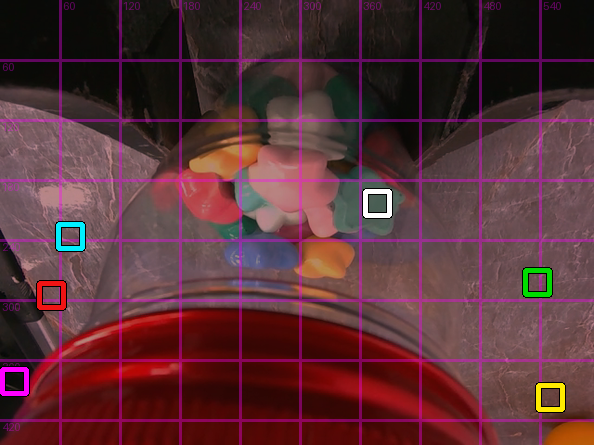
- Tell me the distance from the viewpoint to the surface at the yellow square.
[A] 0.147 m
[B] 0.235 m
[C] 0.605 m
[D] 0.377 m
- B
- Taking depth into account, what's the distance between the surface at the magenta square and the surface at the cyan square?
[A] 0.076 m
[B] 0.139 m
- B
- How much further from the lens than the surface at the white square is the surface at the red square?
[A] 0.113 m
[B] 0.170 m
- A
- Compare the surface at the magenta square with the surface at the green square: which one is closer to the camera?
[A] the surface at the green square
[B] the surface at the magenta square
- A
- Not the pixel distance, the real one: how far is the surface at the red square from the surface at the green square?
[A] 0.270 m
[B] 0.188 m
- A
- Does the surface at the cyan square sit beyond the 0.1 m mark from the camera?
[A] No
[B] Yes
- B
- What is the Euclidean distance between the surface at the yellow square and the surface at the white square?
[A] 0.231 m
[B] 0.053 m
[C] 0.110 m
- A
